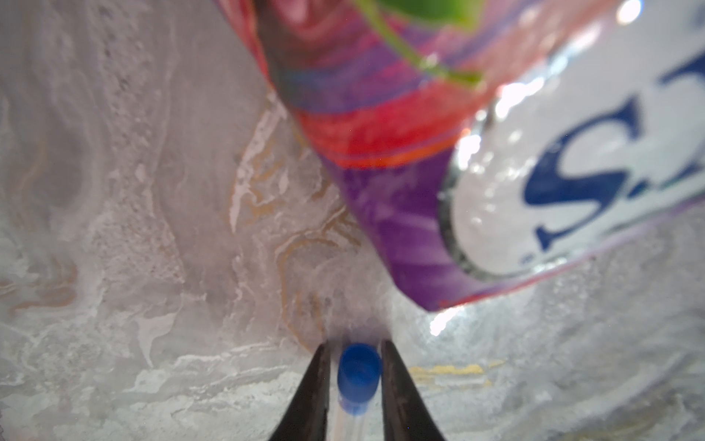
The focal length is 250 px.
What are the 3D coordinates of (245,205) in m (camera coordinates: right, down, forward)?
(-0.032, -0.004, 0.075)

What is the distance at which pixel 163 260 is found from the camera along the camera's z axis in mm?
87

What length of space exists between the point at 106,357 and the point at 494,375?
0.550 ft

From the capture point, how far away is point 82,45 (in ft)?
0.20

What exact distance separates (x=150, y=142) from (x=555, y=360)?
149 millimetres

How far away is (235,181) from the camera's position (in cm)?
7.2

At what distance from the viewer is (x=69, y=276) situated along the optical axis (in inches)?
3.70

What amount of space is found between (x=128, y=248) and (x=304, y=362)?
0.08 m

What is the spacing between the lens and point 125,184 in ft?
0.25

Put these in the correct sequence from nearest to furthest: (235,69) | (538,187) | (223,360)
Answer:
(538,187) → (235,69) → (223,360)

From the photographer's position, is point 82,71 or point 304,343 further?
point 304,343

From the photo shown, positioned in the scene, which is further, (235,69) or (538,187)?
(235,69)

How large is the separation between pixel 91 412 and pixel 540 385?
0.726 feet

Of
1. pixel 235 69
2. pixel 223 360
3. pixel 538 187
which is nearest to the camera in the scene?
pixel 538 187

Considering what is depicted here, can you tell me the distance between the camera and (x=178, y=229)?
0.08 m

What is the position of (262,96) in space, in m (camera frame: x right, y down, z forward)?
(-0.022, -0.029, 0.062)

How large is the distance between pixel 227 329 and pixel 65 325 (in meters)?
0.07

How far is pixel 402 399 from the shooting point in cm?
6.9

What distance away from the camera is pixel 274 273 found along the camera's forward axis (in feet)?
0.28

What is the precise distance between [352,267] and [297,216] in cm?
2.4

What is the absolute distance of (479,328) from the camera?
8.8cm

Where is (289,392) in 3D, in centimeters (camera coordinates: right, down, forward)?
(-2.8, 7.2, 11.3)

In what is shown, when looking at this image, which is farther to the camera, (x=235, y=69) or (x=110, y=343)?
(x=110, y=343)
